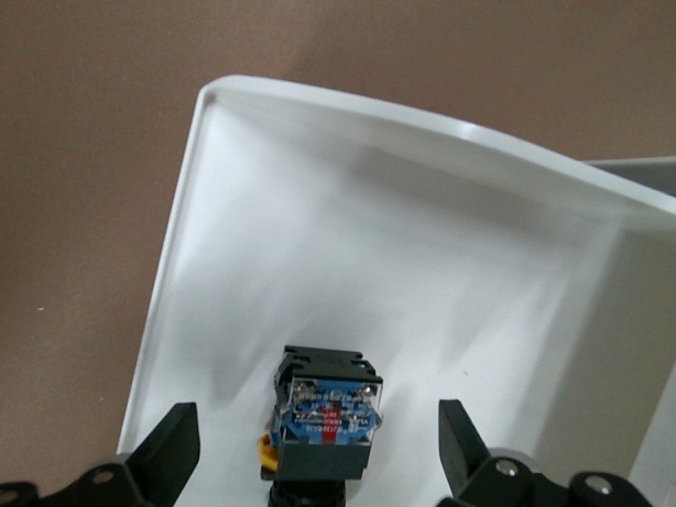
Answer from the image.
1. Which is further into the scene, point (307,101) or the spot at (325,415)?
The spot at (325,415)
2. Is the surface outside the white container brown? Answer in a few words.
Yes, it's brown.
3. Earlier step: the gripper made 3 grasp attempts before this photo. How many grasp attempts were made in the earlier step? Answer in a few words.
3 grasp attempts
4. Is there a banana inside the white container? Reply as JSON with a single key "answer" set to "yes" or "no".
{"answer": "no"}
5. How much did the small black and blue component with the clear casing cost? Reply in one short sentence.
The photo can't show what it cost.
